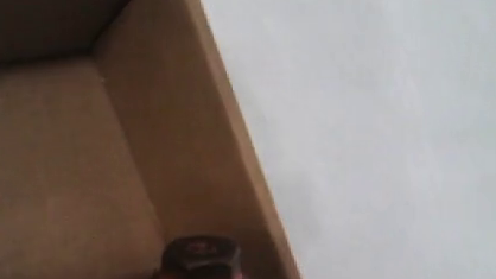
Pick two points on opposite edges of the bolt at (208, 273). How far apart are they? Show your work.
True span ≈ 1.6 cm
Opposite edges: (154, 273), (242, 273)
Span in the image = 242 - 154 = 88 px
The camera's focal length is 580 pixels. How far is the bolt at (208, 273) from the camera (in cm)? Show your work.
Depth = focal length × true span / span in the image = 580 × 1.6 / 88 = 10.5 cm
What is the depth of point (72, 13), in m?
0.152
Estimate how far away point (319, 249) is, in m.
0.208
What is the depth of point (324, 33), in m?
0.229
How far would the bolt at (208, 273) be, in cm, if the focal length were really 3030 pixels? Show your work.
Depth = focal length × true span / span in the image = 3030 × 1.6 / 88 = 55.1 cm
